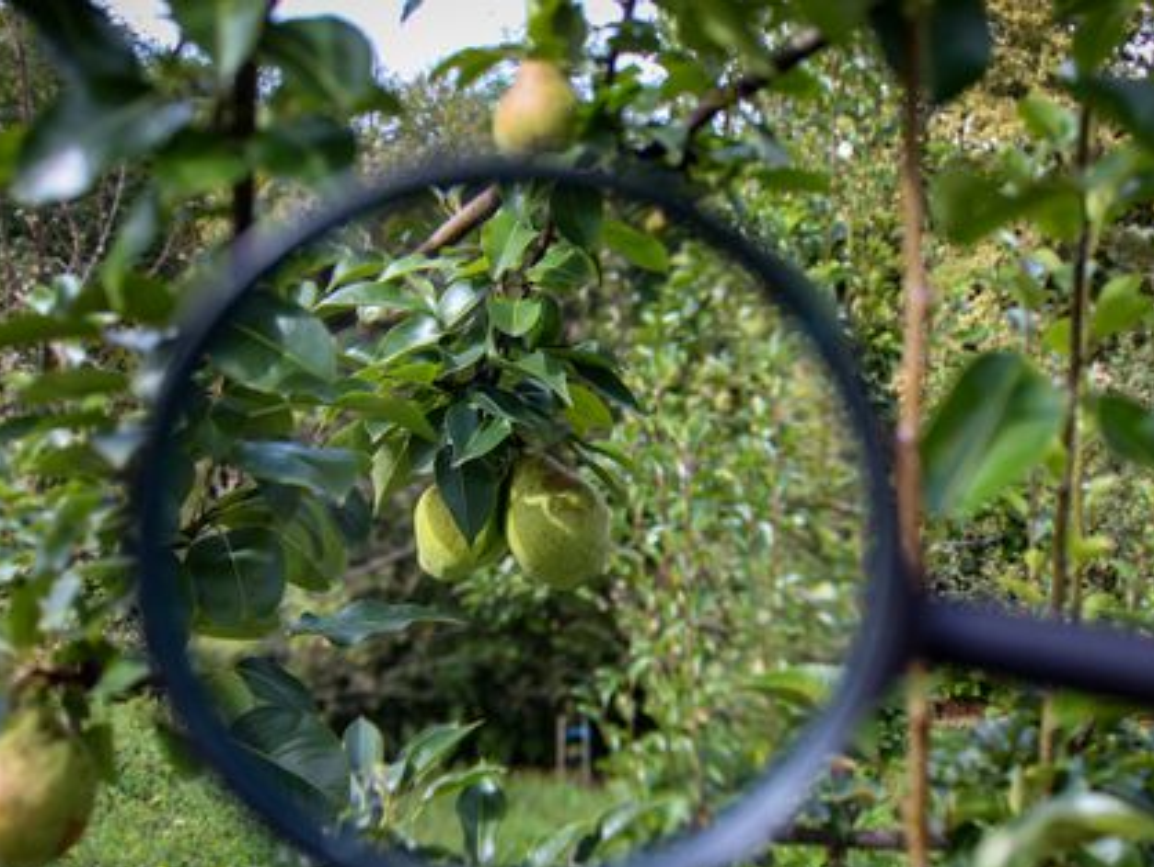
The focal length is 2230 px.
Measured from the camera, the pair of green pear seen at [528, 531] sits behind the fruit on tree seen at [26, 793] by 40.7 cm.
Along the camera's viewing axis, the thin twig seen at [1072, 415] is 113.3 cm out.
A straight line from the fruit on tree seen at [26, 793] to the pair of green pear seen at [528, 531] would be 48.2 cm long.
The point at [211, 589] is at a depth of 124.4 cm.
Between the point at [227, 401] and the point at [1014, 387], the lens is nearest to the point at [1014, 387].
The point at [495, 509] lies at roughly 150.7 cm from the camera.
